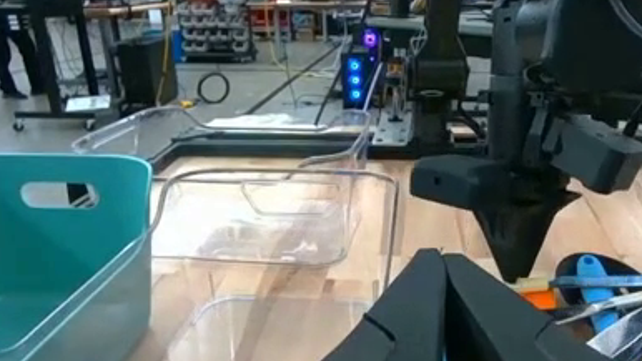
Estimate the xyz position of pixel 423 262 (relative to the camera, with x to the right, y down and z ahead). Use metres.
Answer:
(0.019, 0.015, 0.098)

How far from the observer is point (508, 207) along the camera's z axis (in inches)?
13.09

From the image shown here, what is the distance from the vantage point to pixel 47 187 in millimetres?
444

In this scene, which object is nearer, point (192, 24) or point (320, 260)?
point (320, 260)

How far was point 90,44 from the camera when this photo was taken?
366.4 cm

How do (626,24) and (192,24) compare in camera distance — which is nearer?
(626,24)

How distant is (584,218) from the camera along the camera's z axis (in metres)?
0.534

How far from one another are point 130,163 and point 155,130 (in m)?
0.312

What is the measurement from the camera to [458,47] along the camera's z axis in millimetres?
668

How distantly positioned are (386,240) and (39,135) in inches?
124.00

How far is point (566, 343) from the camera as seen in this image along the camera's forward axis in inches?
2.52

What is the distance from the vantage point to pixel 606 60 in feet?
0.884

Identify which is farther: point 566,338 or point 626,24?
point 626,24

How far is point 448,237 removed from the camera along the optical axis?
1.719ft

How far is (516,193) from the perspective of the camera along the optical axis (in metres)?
0.328

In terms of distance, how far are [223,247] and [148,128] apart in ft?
0.906

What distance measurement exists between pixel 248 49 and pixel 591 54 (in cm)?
454.4

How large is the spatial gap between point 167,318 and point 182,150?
1.158ft

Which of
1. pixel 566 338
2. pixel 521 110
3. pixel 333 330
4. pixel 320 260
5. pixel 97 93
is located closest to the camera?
pixel 566 338

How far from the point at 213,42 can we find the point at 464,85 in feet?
13.748

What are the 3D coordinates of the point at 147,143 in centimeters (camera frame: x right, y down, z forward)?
(-19.6, -4.2, 64.9)

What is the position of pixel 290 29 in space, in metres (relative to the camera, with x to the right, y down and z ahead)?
(-0.240, -1.275, 4.609)

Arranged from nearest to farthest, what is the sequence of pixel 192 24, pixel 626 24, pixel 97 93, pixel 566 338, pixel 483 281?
1. pixel 566 338
2. pixel 483 281
3. pixel 626 24
4. pixel 97 93
5. pixel 192 24
